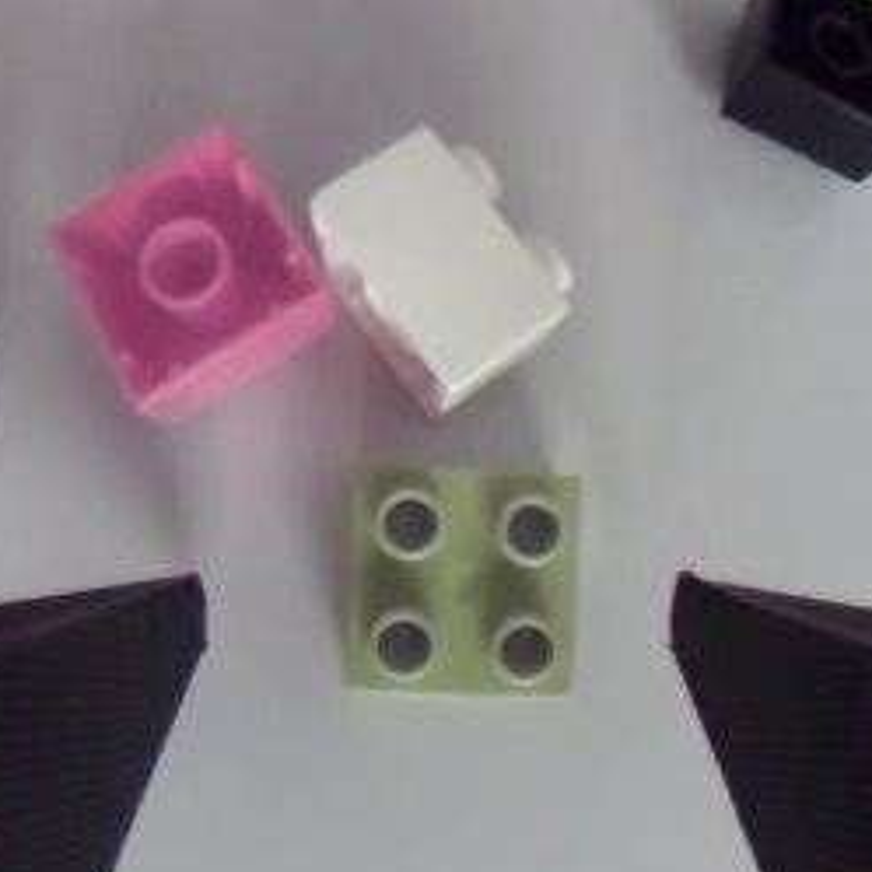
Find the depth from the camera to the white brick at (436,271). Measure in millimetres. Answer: The depth is 100 mm.
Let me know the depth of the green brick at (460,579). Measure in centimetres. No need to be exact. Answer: The green brick at (460,579) sits about 10 cm away.
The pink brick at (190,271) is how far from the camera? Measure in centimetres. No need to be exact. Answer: Somewhere near 11 cm.
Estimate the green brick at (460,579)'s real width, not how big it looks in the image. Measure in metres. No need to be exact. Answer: 0.03 m
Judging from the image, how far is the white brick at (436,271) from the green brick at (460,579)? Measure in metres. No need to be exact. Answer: Best guess: 0.04 m.
